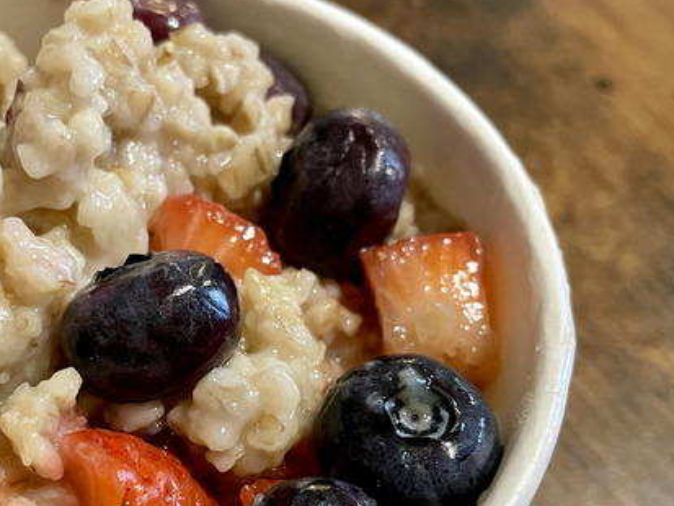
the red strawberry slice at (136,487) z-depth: 12 centimeters
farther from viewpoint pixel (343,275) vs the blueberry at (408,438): pixel (343,275)
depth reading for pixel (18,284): 13 centimeters
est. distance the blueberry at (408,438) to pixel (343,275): 3 centimeters
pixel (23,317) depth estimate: 13 centimeters
